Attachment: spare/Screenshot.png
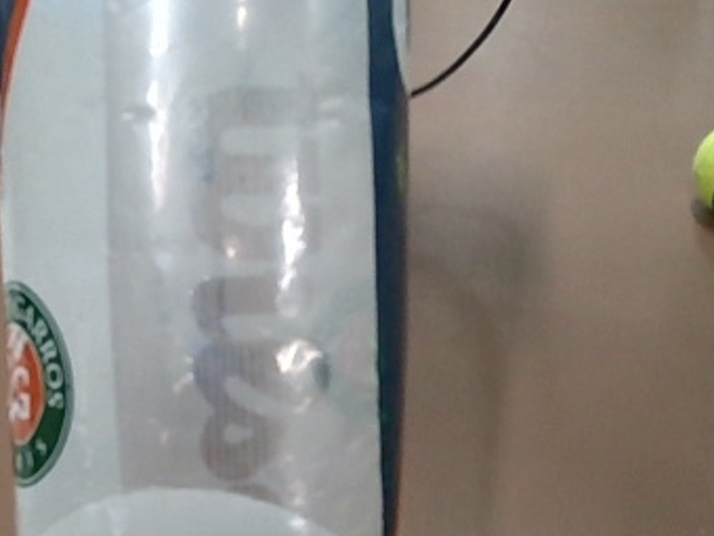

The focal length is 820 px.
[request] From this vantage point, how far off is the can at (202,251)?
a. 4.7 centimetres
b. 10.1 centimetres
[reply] b
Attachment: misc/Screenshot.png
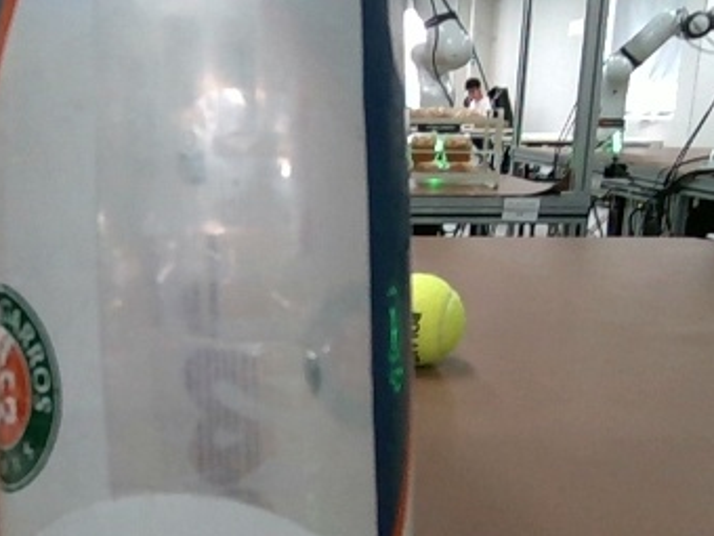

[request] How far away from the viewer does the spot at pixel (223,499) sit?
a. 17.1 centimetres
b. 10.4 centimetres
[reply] b
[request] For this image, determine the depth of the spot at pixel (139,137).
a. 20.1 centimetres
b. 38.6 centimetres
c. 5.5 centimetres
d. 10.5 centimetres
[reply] d
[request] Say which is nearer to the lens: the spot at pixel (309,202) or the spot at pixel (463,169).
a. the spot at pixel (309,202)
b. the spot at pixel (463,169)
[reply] a
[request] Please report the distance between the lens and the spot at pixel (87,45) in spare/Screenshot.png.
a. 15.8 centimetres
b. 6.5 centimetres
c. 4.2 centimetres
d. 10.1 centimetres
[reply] d
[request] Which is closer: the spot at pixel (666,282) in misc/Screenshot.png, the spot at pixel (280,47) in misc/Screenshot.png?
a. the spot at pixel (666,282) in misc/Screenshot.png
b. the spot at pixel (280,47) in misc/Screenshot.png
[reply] b
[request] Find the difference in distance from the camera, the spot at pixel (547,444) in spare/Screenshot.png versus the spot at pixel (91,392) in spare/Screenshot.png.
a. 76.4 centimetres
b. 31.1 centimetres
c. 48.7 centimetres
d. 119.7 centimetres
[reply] b
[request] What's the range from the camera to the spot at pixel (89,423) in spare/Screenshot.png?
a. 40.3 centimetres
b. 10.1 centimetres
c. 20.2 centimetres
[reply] b
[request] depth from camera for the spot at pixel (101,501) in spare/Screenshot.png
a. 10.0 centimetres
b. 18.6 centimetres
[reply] a
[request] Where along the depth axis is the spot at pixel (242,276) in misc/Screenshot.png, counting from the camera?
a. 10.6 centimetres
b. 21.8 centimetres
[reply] a
